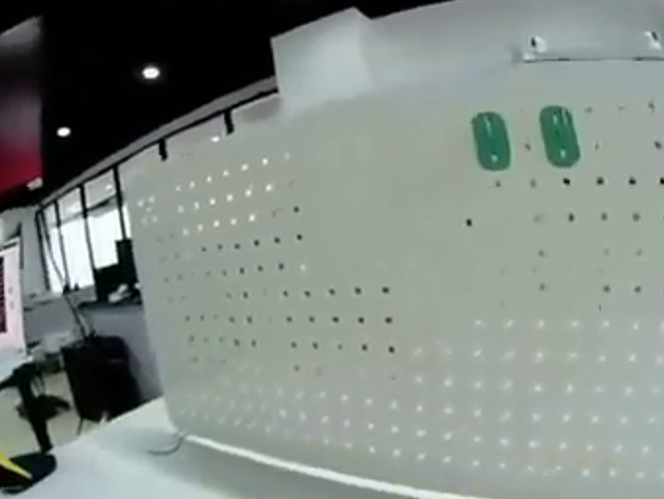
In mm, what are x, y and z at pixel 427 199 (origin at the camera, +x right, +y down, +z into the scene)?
(74, -41, 320)

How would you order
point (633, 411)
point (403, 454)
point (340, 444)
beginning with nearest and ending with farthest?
point (633, 411) → point (403, 454) → point (340, 444)

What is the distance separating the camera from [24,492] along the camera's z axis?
1.176 ft

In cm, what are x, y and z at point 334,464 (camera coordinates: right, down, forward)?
(0.6, 22.3, 39.3)

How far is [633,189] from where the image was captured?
0.239 metres

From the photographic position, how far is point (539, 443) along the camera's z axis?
0.942ft

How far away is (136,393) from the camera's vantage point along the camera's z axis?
234.4cm

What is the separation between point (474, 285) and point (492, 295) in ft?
0.052

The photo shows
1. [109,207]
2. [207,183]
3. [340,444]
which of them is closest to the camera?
[340,444]

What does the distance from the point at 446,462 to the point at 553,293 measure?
17.9 centimetres

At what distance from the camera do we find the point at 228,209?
0.420 m

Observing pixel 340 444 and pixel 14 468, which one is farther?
pixel 340 444

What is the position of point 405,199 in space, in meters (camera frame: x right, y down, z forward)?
(0.059, -0.041, 0.328)

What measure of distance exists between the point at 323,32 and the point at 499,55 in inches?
47.80

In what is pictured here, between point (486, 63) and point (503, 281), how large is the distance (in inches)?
104.62

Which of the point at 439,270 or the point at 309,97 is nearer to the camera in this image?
the point at 439,270

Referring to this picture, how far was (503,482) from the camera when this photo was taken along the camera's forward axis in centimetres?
30.4

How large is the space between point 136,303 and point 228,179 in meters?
2.228

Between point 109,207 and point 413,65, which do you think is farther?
point 109,207

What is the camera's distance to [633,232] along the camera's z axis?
242mm

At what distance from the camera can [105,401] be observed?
2.253m

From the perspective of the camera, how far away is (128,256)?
272.8 cm
